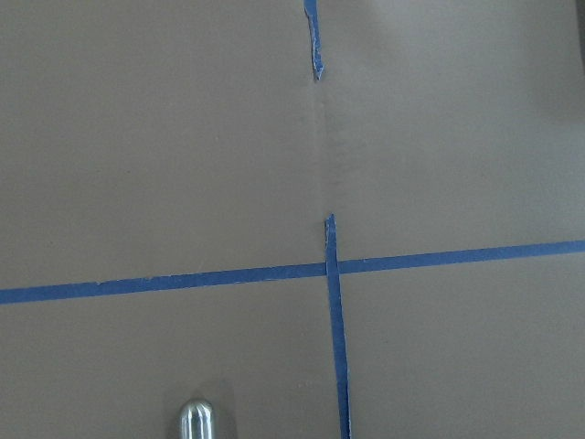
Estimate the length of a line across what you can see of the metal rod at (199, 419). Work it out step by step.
Real size ≈ 2.3 cm
Opposite edges: (180, 419), (214, 419)
Size in pixels = 214 - 180 = 34 px
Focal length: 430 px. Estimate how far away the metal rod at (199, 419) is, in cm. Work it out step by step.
Depth = focal length × real size / size in pixels = 430 × 2.3 / 34 = 29.1 cm
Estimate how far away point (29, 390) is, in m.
0.281
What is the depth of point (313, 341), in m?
0.315
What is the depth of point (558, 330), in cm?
35.0
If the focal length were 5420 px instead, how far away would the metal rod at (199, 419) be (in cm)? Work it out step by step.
Depth = focal length × real size / size in pixels = 5420 × 2.3 / 34 = 366.6 cm
